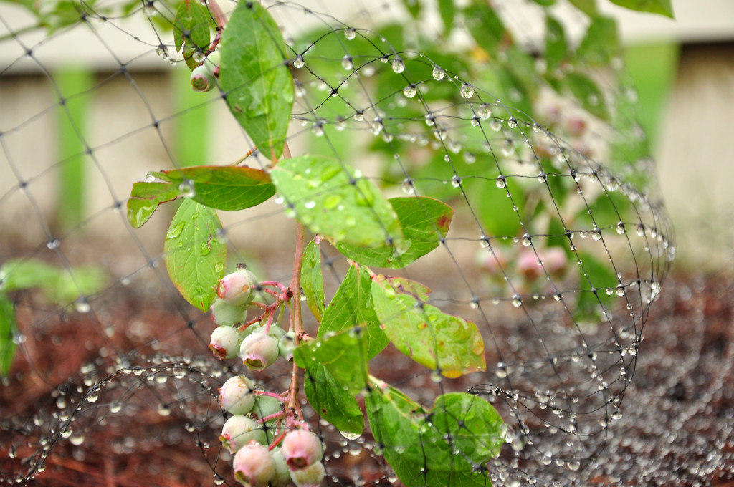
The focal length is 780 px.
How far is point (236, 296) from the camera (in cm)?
22.0
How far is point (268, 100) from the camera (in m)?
0.211
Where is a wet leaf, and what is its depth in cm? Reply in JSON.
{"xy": [338, 203], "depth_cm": 19.0}
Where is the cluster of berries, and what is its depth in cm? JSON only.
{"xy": [235, 322], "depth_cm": 23.0}
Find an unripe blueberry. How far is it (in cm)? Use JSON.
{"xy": [241, 432], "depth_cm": 21.4}
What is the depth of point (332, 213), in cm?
18.7
